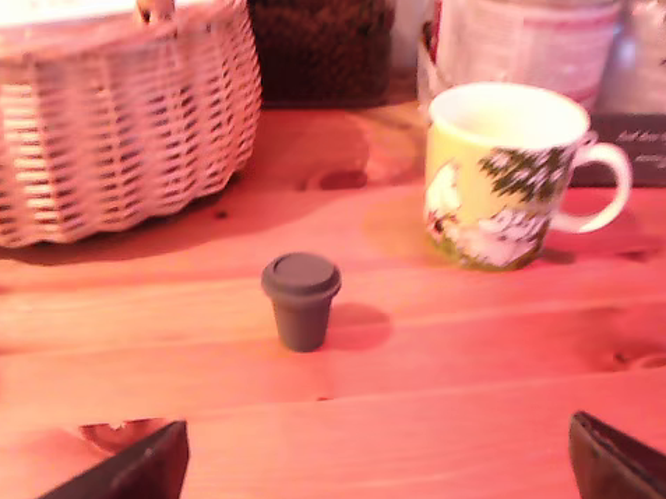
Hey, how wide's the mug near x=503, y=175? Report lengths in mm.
To fit around the mug near x=503, y=175, the fingers should spread 106mm.
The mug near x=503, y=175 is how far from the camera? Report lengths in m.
From the viewpoint of this photo, the mug near x=503, y=175 is 0.313m away.
